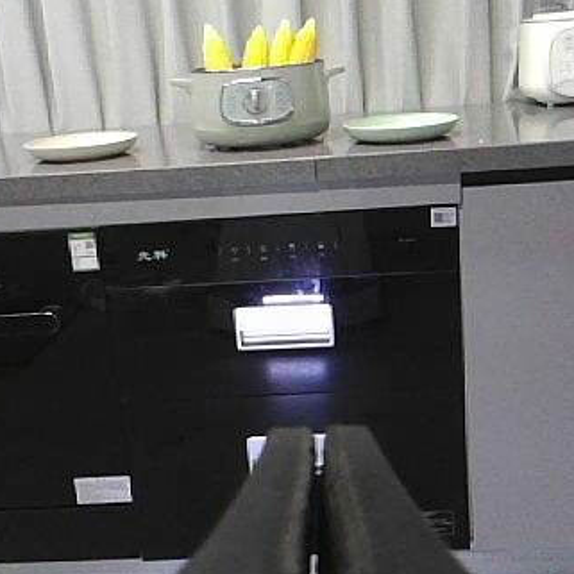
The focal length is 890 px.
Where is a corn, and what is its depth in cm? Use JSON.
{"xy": [303, 52], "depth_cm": 154.8}
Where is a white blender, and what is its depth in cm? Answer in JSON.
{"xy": [573, 31], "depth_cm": 170.3}
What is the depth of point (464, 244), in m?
1.41
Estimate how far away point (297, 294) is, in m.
1.45
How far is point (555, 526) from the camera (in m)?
1.55
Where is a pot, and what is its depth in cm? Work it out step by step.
Pixel: (267, 106)
Opposite edges: (257, 69), (263, 146)
Size in the image = √((263 - 257)² + (146 - 69)²) = 77 px
Actual size ≈ 12.3 cm
Distance from the camera = focal length · actual size / size in the image = 890 · 12.3 / 77 = 142.2 cm
